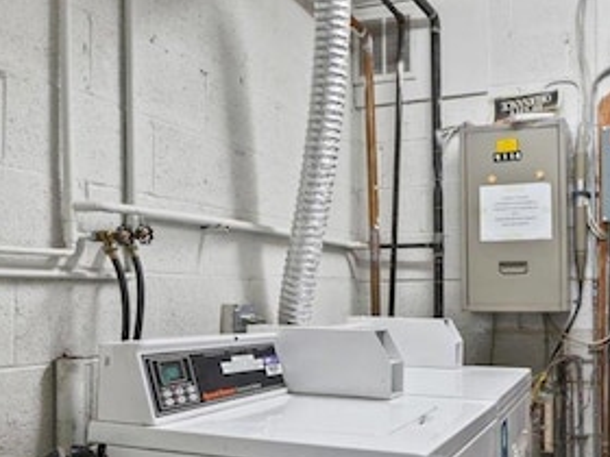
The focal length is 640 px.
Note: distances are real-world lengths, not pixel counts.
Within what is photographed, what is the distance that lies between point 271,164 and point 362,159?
767 millimetres

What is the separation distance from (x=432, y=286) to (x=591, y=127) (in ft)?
3.36

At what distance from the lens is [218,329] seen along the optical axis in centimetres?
215

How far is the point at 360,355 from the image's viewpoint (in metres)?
1.70

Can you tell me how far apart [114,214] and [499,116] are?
5.84ft

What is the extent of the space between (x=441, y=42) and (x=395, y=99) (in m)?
0.35

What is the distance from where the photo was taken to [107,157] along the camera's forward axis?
1.85 m

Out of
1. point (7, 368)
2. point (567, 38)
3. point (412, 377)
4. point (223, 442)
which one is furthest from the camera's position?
point (567, 38)

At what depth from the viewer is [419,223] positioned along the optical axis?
3018mm

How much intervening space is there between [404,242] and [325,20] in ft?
4.10

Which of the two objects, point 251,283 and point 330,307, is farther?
point 330,307

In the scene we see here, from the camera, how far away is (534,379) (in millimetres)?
2601

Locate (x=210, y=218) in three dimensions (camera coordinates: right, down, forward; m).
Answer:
(-0.27, -0.02, 2.06)

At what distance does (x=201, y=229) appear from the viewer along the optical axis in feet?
7.01

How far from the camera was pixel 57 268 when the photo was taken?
1.66 metres

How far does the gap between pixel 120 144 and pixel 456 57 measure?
5.77 ft

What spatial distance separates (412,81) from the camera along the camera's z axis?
10.1ft

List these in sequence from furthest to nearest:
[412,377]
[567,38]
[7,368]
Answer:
[567,38], [412,377], [7,368]

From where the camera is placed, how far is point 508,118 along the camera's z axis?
2.80 m

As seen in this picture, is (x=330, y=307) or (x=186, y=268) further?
(x=330, y=307)

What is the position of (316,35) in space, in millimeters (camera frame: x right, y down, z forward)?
(57, -618, 2132)

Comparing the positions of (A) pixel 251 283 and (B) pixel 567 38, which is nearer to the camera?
(A) pixel 251 283

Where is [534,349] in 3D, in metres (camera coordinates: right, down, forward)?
(1.04, 0.55, 2.70)
